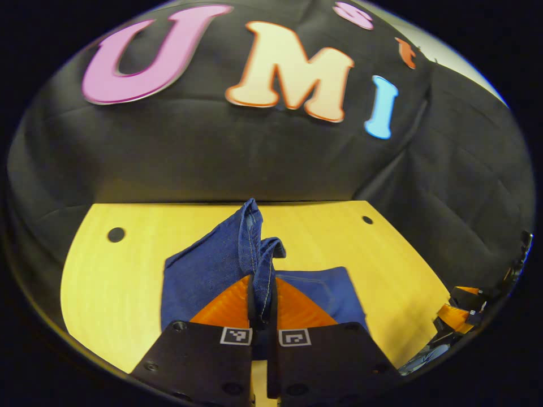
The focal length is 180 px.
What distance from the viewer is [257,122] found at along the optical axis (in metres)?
0.37

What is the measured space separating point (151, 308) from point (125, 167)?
37.1cm

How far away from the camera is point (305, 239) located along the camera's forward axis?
47.9 cm

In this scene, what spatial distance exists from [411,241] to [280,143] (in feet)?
2.38

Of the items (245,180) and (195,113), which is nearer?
(195,113)

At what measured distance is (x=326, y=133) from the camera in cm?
44.4

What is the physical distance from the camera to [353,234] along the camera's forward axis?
0.54 metres

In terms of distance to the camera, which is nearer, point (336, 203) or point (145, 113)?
point (145, 113)

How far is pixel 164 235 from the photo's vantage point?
0.38 m

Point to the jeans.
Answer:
[213,265]

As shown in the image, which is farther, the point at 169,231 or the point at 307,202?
the point at 307,202

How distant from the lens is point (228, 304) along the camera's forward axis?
91 mm

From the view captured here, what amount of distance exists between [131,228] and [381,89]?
2.810 feet

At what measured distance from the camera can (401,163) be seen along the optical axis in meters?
0.63

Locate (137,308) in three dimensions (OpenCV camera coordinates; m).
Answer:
(-0.244, 0.218, 0.207)

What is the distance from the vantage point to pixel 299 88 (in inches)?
13.20

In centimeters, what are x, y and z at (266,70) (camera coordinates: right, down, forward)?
(-0.8, -32.0, 28.6)

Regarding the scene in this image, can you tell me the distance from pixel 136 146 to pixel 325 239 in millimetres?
567
